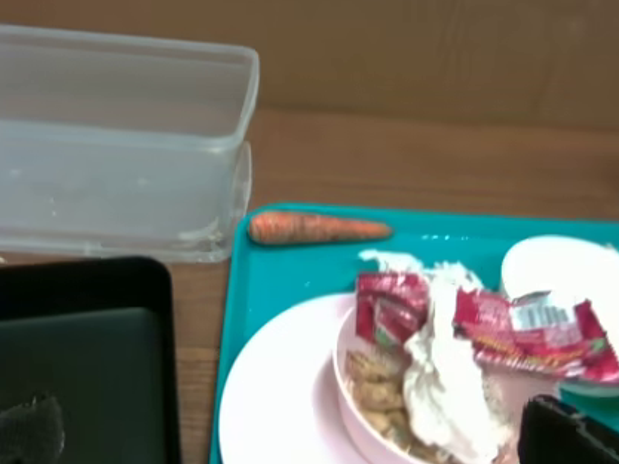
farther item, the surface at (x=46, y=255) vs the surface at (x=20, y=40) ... The surface at (x=20, y=40)
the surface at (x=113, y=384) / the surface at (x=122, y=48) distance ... 30.9 centimeters
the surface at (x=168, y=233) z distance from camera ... 38.3 centimeters
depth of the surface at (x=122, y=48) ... 43.9 centimeters
